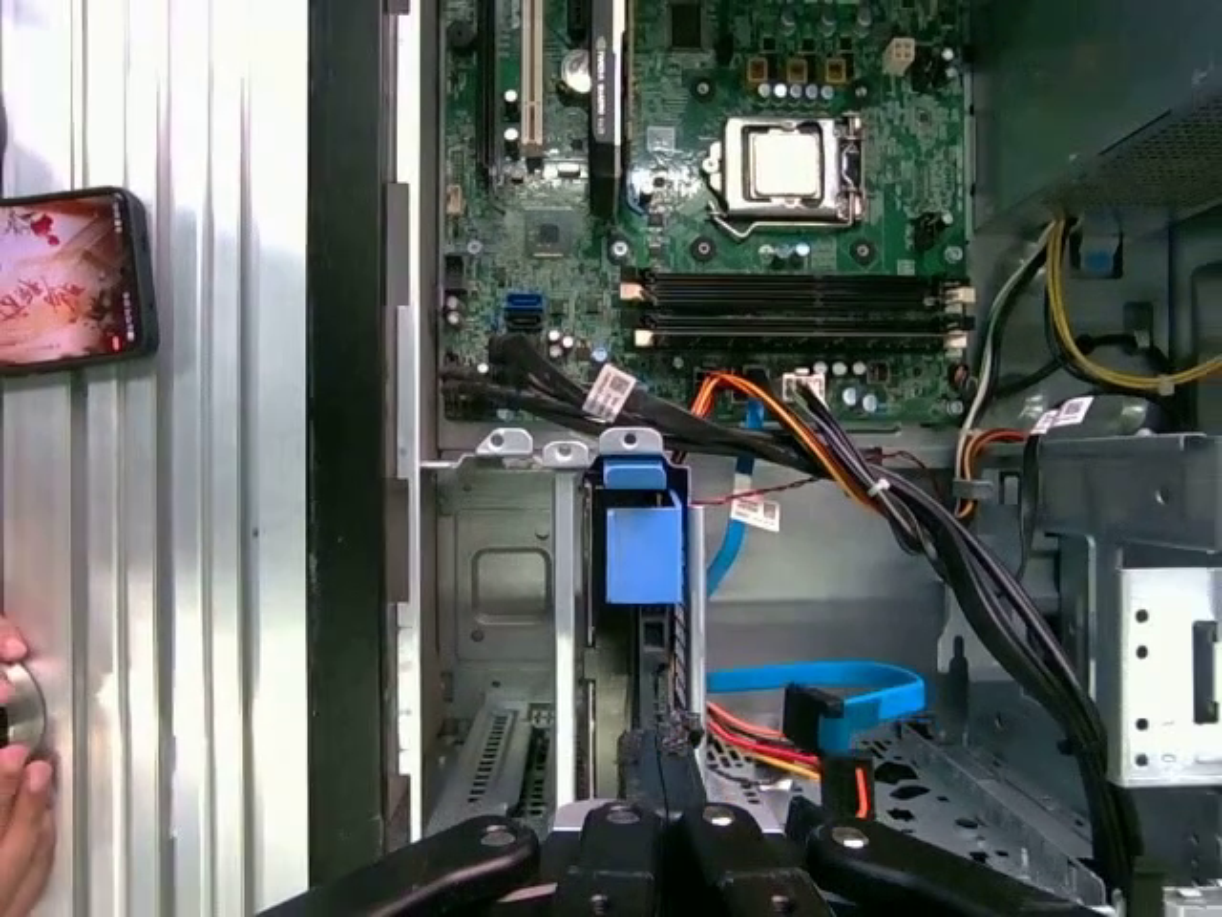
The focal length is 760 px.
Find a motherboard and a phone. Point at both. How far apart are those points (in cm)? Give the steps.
Motherboard: pixel (764, 230), depth ≈ 34.8 cm
Phone: pixel (67, 277), depth ≈ 34.1 cm
Offset across the image ≈ 31.9 cm
Depth offset = 34.8 − 34.1 = 0.7 cm
Total distance = √(offset across the image² + depth offset²) = √(31.9² + 0.7²) = 31.9 cm
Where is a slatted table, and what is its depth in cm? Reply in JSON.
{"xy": [209, 574], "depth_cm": 35.7}
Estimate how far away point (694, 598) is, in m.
0.217
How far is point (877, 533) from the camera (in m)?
0.369
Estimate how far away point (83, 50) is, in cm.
35.5
